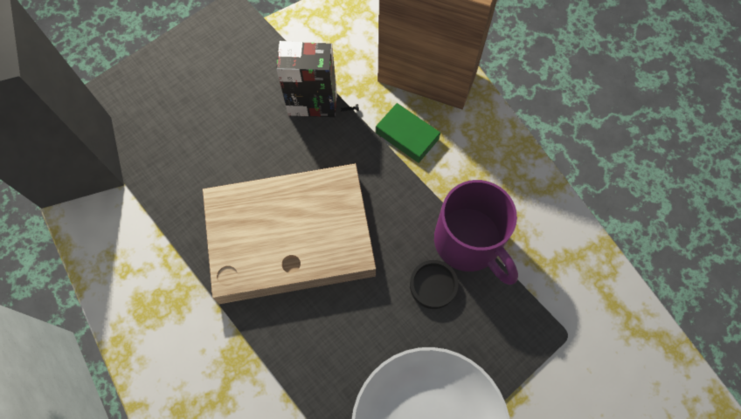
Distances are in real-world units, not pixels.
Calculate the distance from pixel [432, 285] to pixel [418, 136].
186 millimeters
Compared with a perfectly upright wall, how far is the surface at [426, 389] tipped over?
88 deg
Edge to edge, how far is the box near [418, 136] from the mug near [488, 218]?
74 millimeters
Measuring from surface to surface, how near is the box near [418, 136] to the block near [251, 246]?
61 millimeters
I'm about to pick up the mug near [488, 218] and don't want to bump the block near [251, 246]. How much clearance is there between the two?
76 millimeters
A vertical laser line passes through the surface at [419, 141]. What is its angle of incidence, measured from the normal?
0 deg
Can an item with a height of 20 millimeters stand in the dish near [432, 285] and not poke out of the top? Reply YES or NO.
NO
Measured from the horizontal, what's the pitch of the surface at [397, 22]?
90 deg
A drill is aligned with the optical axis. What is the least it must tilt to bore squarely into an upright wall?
69 deg
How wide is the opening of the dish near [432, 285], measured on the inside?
47 millimeters
